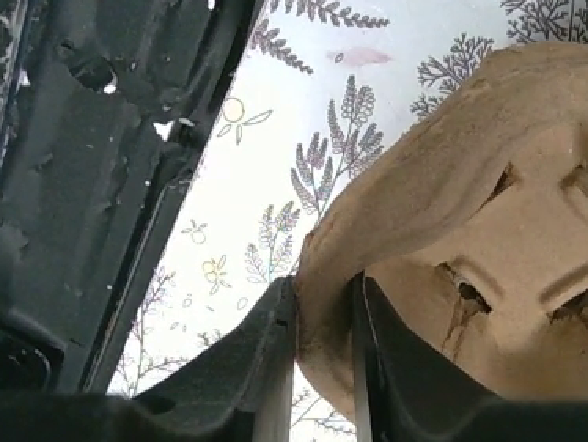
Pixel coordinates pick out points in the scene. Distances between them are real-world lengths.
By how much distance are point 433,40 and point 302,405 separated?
0.496 ft

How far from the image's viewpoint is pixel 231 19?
0.649 ft

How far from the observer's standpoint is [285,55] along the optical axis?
0.194 m

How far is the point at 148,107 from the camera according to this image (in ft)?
0.722

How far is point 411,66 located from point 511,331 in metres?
0.082

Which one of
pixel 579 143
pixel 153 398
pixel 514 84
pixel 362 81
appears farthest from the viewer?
pixel 362 81

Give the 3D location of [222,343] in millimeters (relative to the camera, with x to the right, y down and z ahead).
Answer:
(-12, 20, 102)

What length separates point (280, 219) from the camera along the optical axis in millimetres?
219

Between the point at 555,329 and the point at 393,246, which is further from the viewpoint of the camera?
the point at 555,329

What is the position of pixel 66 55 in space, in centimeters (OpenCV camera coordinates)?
(-8.0, -5.8, 22.1)

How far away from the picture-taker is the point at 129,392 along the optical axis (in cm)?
27.8

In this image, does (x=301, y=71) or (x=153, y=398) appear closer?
(x=153, y=398)

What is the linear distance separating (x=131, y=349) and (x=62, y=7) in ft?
0.457

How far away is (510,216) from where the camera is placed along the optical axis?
15.9 cm

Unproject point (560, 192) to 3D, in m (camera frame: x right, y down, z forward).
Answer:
(0.066, -0.007, 0.149)

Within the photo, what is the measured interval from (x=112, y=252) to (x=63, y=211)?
0.99 inches

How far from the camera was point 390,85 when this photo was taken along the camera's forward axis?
0.616ft

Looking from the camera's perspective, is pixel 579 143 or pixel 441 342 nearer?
pixel 579 143

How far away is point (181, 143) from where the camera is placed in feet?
0.727

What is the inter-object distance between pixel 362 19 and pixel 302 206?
0.216 ft

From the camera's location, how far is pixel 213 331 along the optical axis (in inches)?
9.80

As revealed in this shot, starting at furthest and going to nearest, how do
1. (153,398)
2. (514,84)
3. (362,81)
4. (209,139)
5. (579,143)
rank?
(209,139), (362,81), (579,143), (514,84), (153,398)

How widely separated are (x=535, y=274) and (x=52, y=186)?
0.598 ft
